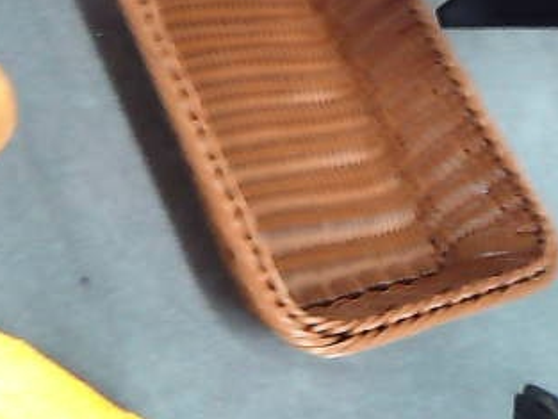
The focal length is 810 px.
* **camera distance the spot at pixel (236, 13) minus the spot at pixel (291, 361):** 107 mm
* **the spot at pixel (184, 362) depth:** 380 mm
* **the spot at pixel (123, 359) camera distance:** 367 mm
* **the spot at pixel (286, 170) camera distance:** 467 mm
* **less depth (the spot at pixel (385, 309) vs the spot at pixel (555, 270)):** the spot at pixel (385, 309)
